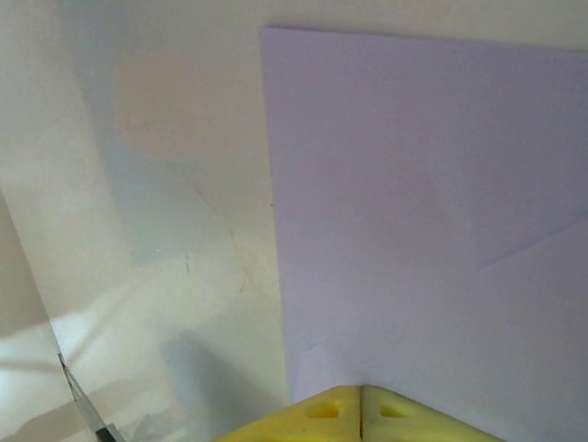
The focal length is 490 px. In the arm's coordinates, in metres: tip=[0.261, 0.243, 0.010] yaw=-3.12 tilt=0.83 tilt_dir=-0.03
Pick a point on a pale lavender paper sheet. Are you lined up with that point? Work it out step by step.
Pale lavender paper sheet: pixel (515, 226)
Going straight down, the gripper lands at: (370, 404)
Error right in the picture ≈ 0.025 m
Error up in the picture ≈ 0.046 m
Picture right, in the arm's axes = (cos(yaw), sin(yaw)) = (cos(-3.12), sin(-3.12)) = (-1.000, -0.022)
Picture up, in the arm's axes = (-sin(yaw), cos(yaw)) = (0.022, -1.000)
Move = error right × picture right + error up × picture up = 0.025 × (-1.000, -0.022) + 0.046 × (0.022, -1.000) = (-0.024, -0.047) m
Target = tip + move = (0.261, 0.243) + (-0.024, -0.047) = (0.237, 0.196) m
Length of the move = √((-0.024)² + (-0.047)²) = 0.053 m
Lined up (within 0.02 m)? 0.053 ≥ 0.02, so no
